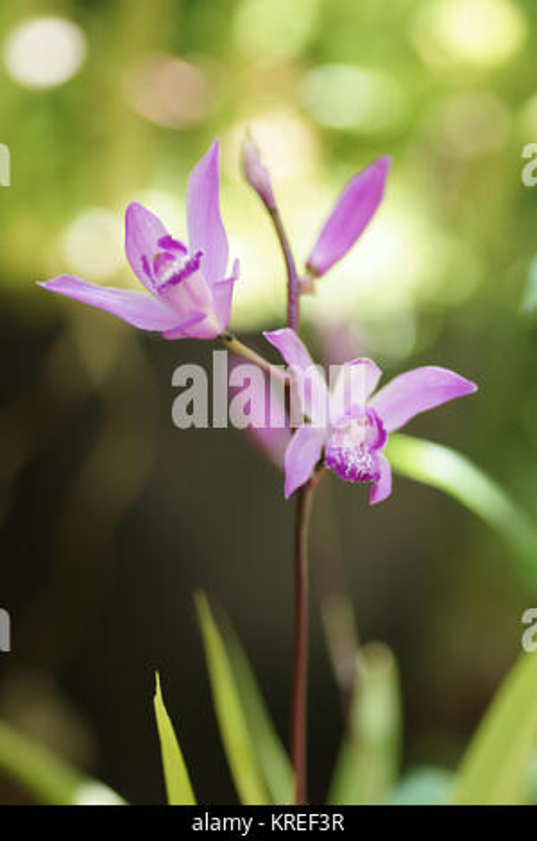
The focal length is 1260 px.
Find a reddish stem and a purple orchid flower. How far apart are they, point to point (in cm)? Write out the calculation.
Reddish stem: pixel (299, 641), depth: about 27.7 cm
Purple orchid flower: pixel (357, 416), depth: about 25.9 cm
Offset in the image plane: about 5.1 cm
Depth offset = 27.7 - 25.9 = 1.8 cm
Total distance = sqrt(offset in the image plane^2 + depth offset^2) = sqrt(5.1^2 + 1.8^2) = 5.4 cm
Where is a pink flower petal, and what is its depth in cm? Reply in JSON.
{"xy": [206, 215], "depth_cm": 25.7}
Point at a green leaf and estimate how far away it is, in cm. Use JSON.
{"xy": [230, 713], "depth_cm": 33.0}
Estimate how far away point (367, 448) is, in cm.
25.6
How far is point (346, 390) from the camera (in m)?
0.26
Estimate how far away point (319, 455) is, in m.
0.26
